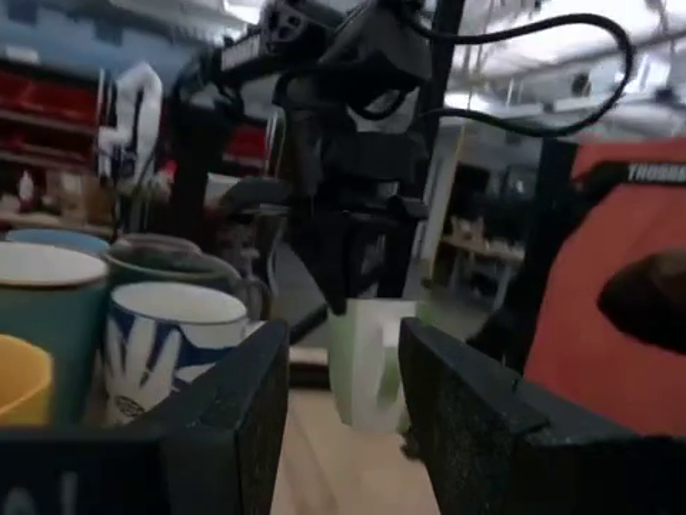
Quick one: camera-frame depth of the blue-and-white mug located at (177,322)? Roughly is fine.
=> About 25 centimeters
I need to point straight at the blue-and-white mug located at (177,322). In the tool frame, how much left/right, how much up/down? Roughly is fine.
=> 8 centimeters to the left, 6 centimeters down
